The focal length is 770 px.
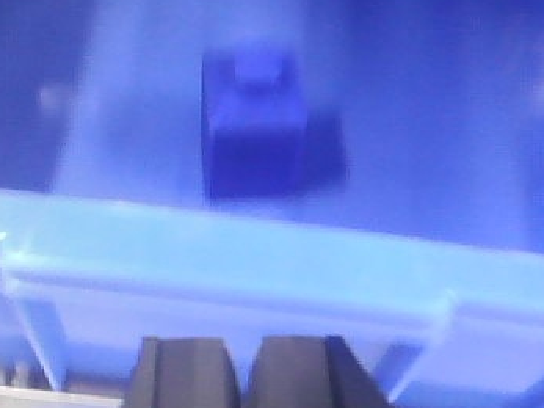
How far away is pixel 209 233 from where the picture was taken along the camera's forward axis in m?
0.211

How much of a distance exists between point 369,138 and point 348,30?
8.9 centimetres

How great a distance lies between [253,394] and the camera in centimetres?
9.9

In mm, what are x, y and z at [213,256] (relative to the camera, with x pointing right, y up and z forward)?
(-15, -14, 208)

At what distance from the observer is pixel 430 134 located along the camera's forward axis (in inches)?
17.40

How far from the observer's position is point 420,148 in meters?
0.435

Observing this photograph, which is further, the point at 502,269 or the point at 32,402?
the point at 32,402

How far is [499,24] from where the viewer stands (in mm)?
496

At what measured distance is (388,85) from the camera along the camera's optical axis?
462mm

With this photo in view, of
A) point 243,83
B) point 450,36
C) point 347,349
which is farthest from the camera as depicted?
point 450,36

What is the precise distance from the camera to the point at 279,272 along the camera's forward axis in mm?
208

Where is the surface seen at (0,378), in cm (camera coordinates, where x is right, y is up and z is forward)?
(-11.4, -7.4, 32.8)

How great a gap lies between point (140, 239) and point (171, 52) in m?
0.273

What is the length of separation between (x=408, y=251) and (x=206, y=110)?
0.542 feet

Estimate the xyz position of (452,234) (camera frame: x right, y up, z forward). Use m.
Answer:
(0.092, -0.015, 0.400)

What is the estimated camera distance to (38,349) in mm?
281

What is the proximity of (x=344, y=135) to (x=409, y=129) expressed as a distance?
39 mm

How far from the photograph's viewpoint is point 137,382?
10.1cm

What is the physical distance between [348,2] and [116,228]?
33.6cm

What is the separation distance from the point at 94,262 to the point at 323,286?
0.061 metres

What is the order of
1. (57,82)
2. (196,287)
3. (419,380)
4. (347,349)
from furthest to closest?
(57,82), (419,380), (196,287), (347,349)

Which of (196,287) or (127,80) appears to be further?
(127,80)

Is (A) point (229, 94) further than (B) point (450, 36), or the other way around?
(B) point (450, 36)
